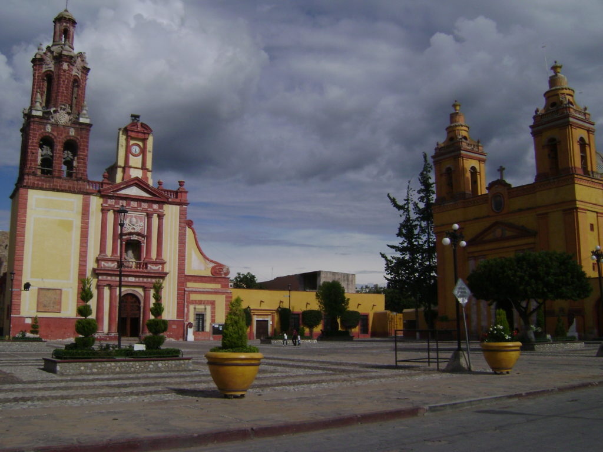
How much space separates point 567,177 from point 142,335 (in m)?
33.5

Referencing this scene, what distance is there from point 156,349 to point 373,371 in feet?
23.0

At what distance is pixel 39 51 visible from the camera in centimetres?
4600

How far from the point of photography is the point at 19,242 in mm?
41375

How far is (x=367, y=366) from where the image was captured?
18844 mm

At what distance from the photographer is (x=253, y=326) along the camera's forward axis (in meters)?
55.0

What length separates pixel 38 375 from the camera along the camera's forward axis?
15.3 m

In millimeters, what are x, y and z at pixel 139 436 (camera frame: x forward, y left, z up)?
(7008, 1990, -2590)

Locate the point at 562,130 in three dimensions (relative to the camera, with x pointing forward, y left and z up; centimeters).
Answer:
(4128, -1887, 687)

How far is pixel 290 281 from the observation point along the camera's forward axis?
70812 mm

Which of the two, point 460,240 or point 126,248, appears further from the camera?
point 126,248

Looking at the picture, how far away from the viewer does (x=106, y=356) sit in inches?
664

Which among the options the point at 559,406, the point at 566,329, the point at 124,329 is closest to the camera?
the point at 559,406

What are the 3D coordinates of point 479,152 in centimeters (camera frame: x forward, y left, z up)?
(5131, -1600, 659)

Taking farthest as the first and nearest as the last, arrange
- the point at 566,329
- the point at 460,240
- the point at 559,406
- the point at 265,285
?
the point at 265,285, the point at 566,329, the point at 460,240, the point at 559,406

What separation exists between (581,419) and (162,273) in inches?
1589

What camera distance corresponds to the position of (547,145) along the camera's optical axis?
138 feet

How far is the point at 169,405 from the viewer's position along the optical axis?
9695 millimetres

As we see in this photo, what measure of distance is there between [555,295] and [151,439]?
93.5 feet

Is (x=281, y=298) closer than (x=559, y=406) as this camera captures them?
No

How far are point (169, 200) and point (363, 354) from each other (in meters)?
26.4

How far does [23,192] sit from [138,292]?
11351mm

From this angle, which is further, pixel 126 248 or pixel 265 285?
pixel 265 285
